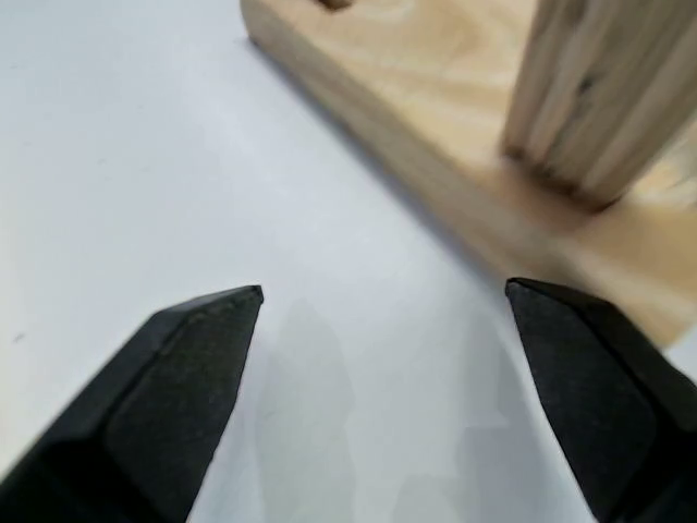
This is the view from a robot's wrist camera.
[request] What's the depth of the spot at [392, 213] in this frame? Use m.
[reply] 0.137
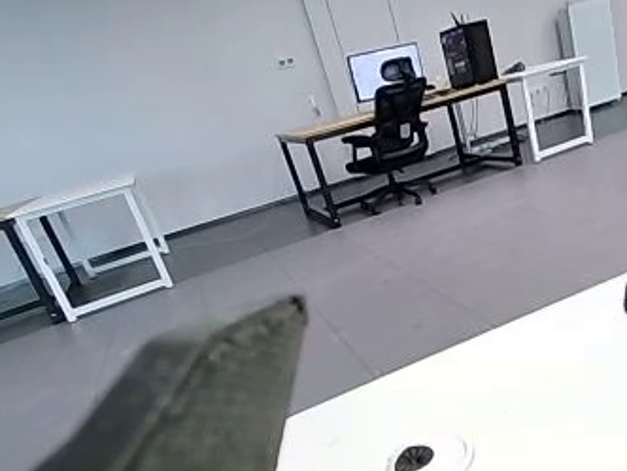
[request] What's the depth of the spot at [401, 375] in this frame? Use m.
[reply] 0.484
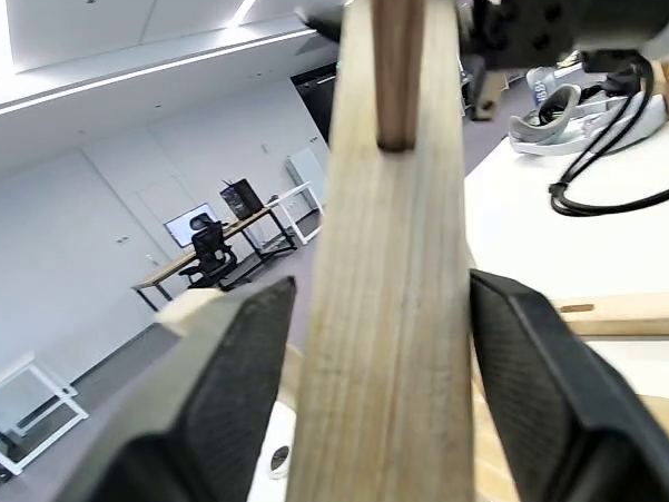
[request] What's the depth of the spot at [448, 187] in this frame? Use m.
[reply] 0.093
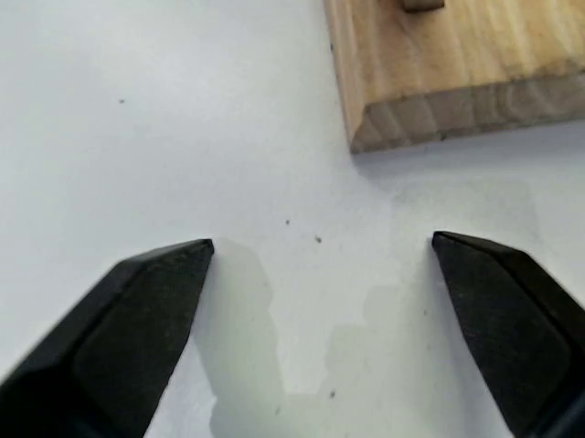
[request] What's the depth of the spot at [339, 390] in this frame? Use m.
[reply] 0.093
